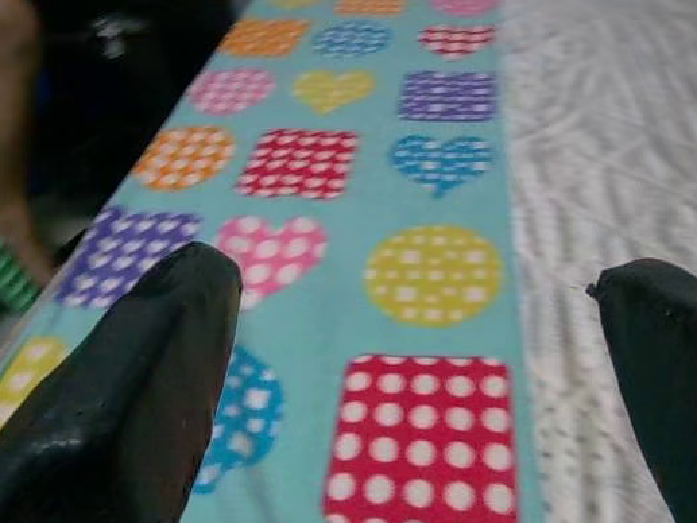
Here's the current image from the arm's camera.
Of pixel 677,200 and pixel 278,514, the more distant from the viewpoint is pixel 677,200.
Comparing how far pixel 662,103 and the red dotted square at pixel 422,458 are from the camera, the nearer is the red dotted square at pixel 422,458.
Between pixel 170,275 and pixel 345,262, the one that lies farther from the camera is pixel 345,262.
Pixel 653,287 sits 0.083 m from the camera.
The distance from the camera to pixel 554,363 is 0.458 m.
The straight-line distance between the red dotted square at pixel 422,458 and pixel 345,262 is 0.224 m.
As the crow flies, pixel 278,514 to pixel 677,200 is 0.517 m.
